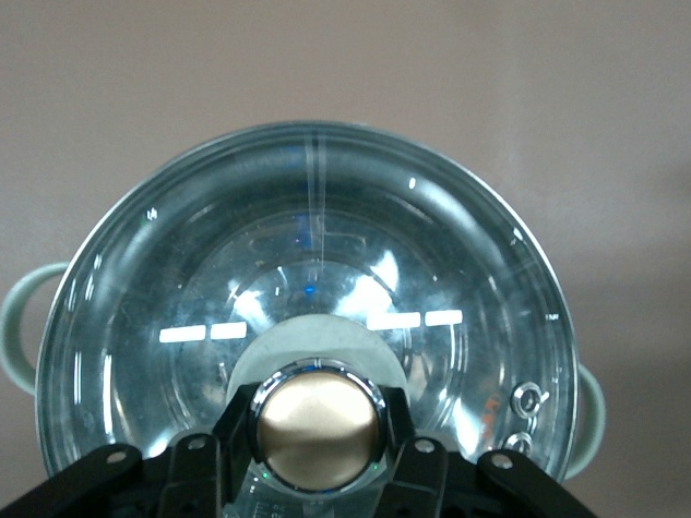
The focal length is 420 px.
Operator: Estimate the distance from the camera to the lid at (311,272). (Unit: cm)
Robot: 20.8
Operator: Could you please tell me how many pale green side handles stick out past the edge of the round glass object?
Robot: Two handles.
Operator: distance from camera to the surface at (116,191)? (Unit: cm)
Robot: 32.2
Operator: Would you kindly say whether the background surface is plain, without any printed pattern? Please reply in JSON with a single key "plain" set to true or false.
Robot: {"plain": true}
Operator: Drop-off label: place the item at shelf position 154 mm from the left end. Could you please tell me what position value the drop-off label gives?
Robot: The label gives a position of 154 mm.
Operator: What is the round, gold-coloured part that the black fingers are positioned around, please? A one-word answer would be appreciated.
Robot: Knob
